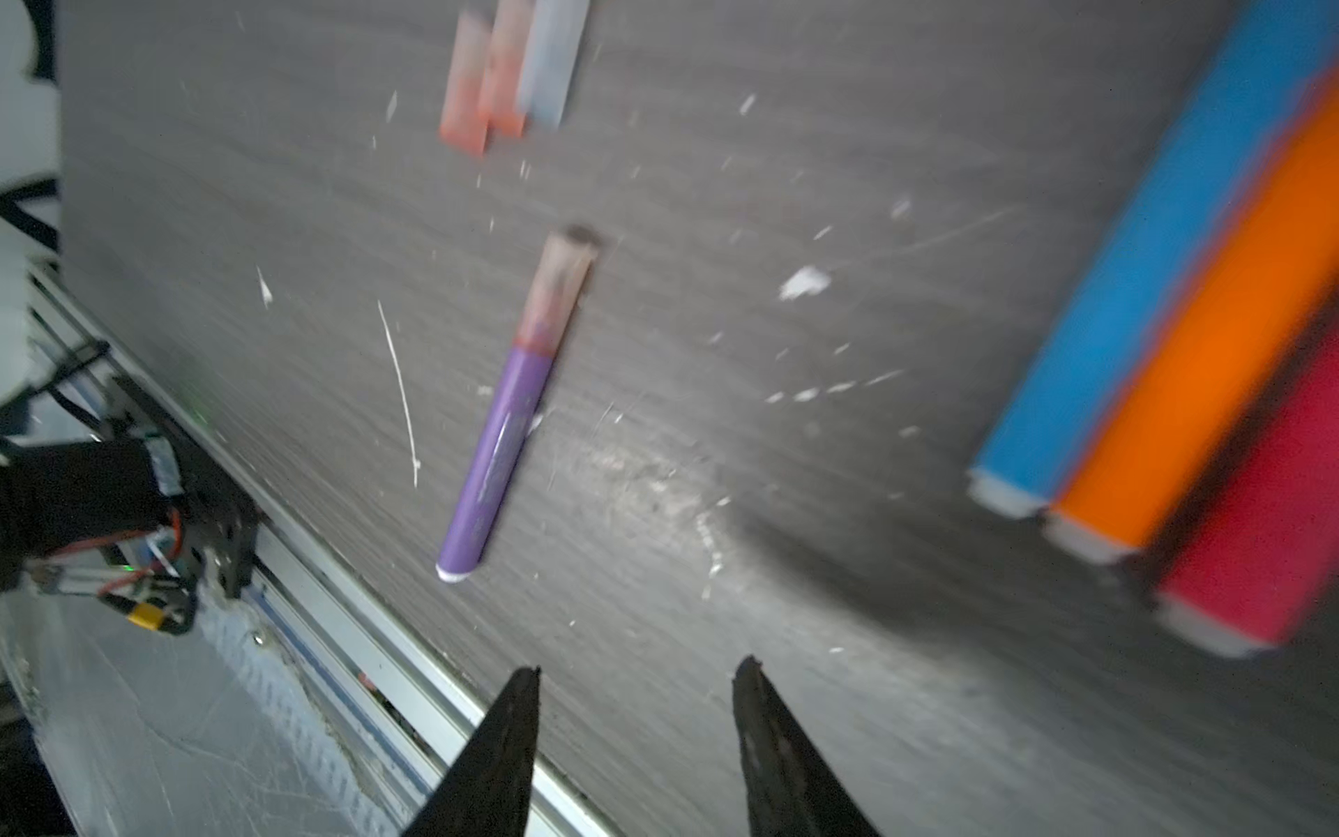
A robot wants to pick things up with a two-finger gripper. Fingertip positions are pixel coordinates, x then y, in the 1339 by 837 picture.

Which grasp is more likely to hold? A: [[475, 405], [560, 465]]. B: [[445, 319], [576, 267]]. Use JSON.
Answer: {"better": "A", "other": "finger_hits_object"}

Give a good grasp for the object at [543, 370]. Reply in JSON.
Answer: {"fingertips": [[485, 403], [550, 454]]}

